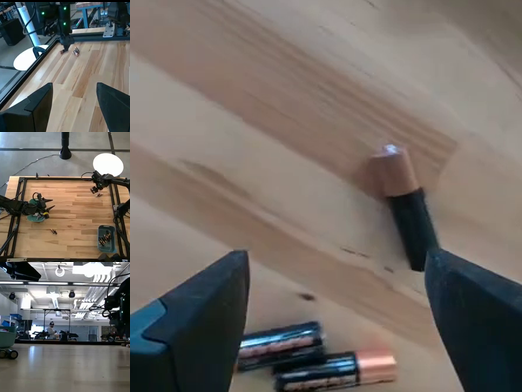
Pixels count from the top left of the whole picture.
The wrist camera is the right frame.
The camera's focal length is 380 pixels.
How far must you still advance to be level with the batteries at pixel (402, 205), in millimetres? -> 43
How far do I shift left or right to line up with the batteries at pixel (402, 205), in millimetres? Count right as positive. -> 27
